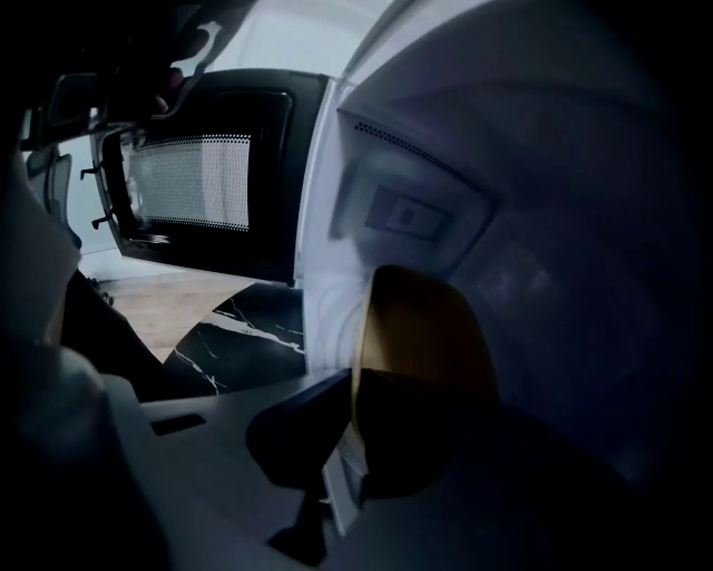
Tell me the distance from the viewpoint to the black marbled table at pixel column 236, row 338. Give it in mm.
169 mm.
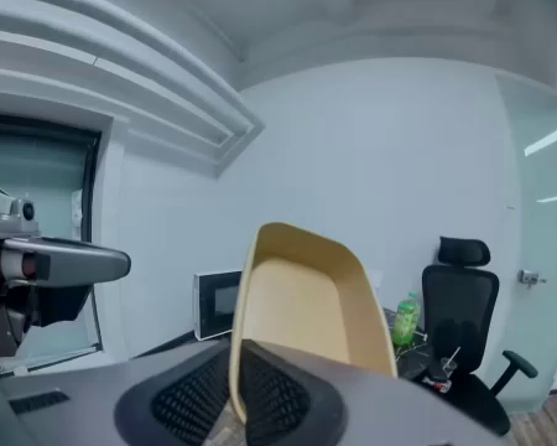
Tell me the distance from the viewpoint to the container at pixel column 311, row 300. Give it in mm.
166 mm.
